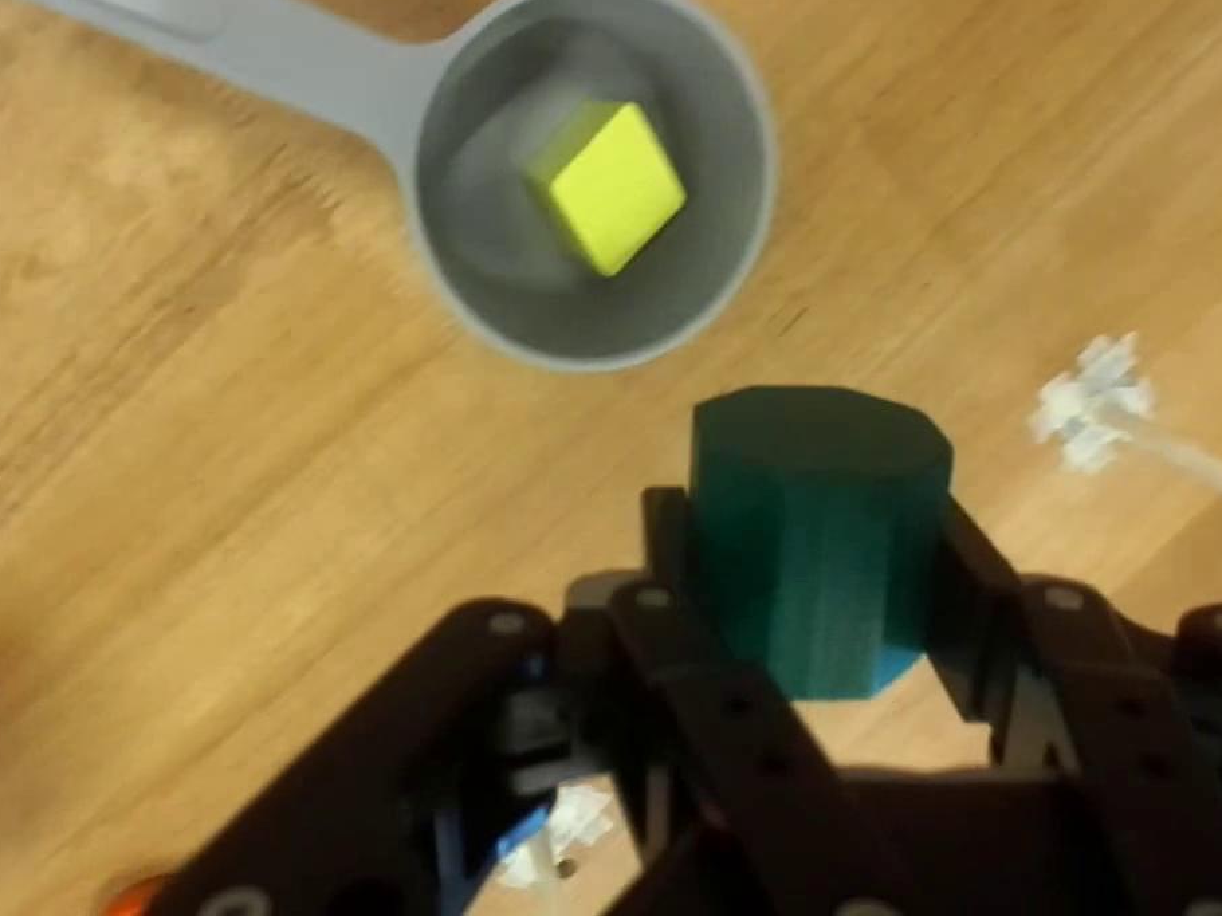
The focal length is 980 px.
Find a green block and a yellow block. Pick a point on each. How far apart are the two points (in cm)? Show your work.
Green block: at (818, 458), depth ≈ 13.8 cm
Yellow block: at (604, 176), depth ≈ 24.0 cm
Offset across the image ≈ 7.4 cm
Depth offset = 24.0 - 13.8 = 10.2 cm
Total distance = √(offset across the image² + depth offset²) = √(7.4² + 10.2²) = 12.6 cm
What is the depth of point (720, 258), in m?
0.241
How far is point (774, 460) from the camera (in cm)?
13.6
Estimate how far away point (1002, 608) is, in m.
0.129
